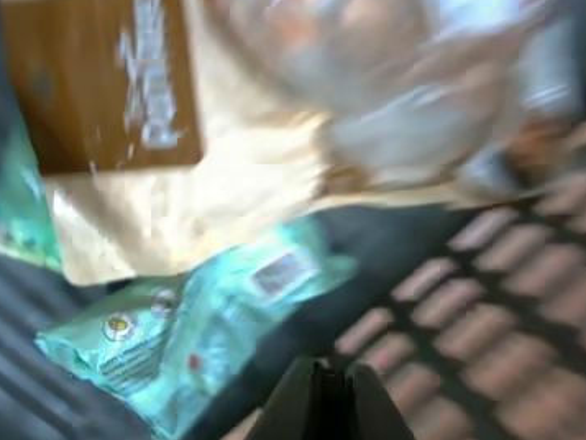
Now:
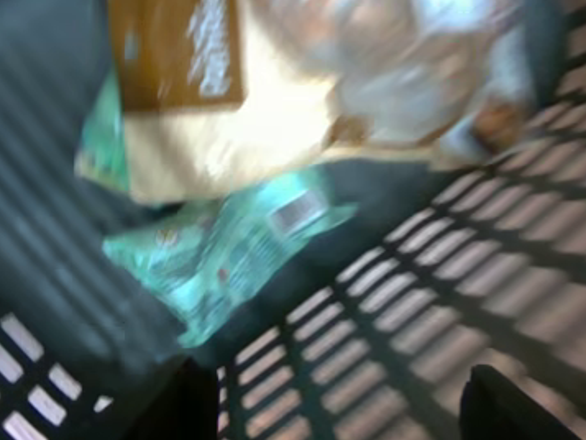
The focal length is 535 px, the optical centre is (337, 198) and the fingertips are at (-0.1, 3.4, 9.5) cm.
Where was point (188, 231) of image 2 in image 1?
[146, 314]
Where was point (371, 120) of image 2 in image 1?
[373, 160]
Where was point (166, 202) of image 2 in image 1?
[113, 280]
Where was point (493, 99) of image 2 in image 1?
[528, 114]
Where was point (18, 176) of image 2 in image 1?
out of view
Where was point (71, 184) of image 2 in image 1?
out of view
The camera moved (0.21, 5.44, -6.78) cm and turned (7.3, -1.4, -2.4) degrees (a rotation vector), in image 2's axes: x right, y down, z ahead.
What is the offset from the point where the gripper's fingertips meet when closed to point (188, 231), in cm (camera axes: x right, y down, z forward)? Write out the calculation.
Same point in image 1: (146, 314)
Lens distortion: small
Corrected for the turn = (146, 314) rotated by (-7.3, 1.4, 2.4) degrees = (148, 378)
Disparity in y = 378 - 231 = 147 px
Pixels from centre = 378 - 198 = 180 px
Depth = (focal length * move down - pixels from centre * move ahead) / disparity = (535 * 5.44 - 180 * (-6.78)) / 147 = (2910.4 - (-1220.4)) / 147 = 4130.8 / 147 = 28.1 cm
Right of the camera = (x - centre x) * depth / focal length = (188 - 337) * 28.1 / 535 = -7.8 cm
Down from the camera = (y - centre y) * depth / focal length = (231 - 198) * 28.1 / 535 = 1.7 cm
From the fingertips = (right, down, depth) - fingertips = (-7.8, 1.7, 28.1) - (-0.1, 3.4, 9.5) = (-7.7, -1.7, 18.6) cm
Would the fingertips close on that exact spot? no
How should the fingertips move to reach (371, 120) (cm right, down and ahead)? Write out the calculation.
Same point in image 1: (373, 160)
Lens distortion: small
Corrected for the turn = (373, 160) rotated by (-7.3, 1.4, 2.4) degrees = (386, 230)
Disparity in y = 230 - 120 = 110 px
Pixels from centre = 230 - 198 = 32 px
Depth = (focal length * move down - pixels from centre * move ahead) / disparity = (535 * 5.44 - 32 * (-6.78)) / 110 = (2910.4 - (-216.96)) / 110 = 3127.36 / 110 = 28.4 cm
Right of the camera = (x - centre x) * depth / focal length = (371 - 337) * 28.4 / 535 = 1.8 cm
Down from the camera = (y - centre y) * depth / focal length = (120 - 198) * 28.4 / 535 = -4.1 cm
From the fingertips = (right, down, depth) - fingertips = (1.8, -4.1, 28.4) - (-0.1, 3.4, 9.5) = (1.9, -7.5, 18.9) cm
Would the fingertips close on that exact spot? no
